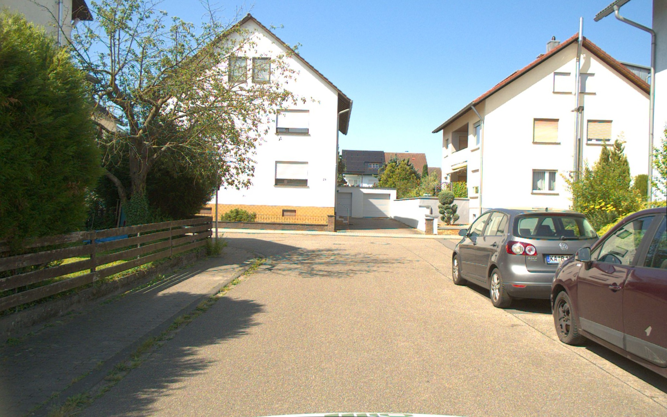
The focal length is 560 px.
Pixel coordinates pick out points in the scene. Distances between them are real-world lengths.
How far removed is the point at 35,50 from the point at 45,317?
272 cm

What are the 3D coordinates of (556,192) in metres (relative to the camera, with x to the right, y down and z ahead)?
(12.25, -0.68, 31.61)

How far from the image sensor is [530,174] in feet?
105

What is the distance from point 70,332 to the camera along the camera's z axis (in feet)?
21.5

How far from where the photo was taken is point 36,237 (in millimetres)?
6481

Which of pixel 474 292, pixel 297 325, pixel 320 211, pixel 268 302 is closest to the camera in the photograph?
pixel 297 325

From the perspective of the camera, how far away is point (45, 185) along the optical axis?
20.9ft

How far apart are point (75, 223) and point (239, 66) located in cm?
583

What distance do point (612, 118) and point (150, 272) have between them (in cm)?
2908

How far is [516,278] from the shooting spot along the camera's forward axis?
339 inches

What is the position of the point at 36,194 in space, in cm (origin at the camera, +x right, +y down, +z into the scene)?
(-343, -12, 636)

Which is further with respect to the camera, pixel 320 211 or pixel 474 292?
pixel 320 211

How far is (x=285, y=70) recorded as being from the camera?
13.4 metres

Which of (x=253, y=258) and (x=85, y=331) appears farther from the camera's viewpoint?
(x=253, y=258)

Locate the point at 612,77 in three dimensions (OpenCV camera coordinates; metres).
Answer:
(15.59, -6.92, 31.93)

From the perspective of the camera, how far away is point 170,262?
1228 cm

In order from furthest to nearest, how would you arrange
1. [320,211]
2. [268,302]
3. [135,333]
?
[320,211], [268,302], [135,333]

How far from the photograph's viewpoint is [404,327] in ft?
23.8

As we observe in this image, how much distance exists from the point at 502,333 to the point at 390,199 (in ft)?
145

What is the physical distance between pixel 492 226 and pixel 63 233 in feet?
22.7

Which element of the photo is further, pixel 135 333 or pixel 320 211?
pixel 320 211

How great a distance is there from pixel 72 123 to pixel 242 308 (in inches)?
135

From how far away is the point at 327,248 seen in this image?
19.1 metres
